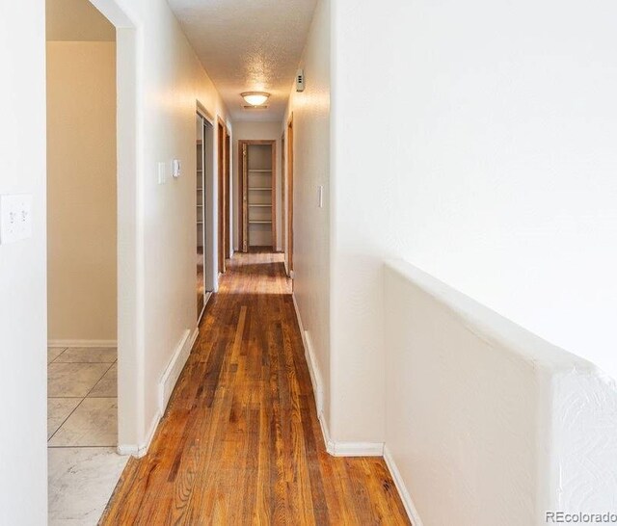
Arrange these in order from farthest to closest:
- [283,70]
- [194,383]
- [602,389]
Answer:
[283,70] > [194,383] > [602,389]

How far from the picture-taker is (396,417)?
7.72ft

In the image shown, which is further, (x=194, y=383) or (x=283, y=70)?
(x=283, y=70)

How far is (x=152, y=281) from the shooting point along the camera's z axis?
2885 mm

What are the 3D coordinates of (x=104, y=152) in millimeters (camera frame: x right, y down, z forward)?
(-1420, -769, 4133)

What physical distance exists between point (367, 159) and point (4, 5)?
1516mm

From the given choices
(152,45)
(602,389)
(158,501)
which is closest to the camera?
(602,389)

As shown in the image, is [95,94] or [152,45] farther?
[95,94]

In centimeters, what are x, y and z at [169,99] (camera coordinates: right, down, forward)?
(-77, -90, 327)

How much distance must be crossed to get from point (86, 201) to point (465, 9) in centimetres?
288

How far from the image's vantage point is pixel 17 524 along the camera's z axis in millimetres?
1391

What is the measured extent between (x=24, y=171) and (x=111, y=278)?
3004mm

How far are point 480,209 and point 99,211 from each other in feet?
9.10

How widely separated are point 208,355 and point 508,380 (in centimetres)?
319

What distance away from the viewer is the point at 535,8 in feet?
8.13

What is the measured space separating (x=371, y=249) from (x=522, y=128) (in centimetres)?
81

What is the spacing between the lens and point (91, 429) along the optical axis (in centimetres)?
287

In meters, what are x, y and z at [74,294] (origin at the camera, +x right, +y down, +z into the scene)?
(-1.69, 0.23, 4.29)

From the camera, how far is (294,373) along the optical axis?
149 inches

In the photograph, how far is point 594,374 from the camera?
1.03 metres

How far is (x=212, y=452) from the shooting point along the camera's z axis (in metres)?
2.62

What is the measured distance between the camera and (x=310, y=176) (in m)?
3.76

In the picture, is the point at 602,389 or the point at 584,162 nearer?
the point at 602,389
